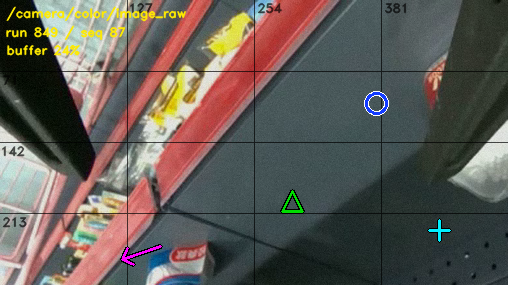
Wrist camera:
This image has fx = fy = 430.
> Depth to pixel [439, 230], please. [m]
0.447
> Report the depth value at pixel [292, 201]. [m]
0.411
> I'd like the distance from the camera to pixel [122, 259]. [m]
0.516
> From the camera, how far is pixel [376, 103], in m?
0.318
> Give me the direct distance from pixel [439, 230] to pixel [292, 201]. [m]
0.171
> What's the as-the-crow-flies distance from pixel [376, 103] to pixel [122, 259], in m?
0.357
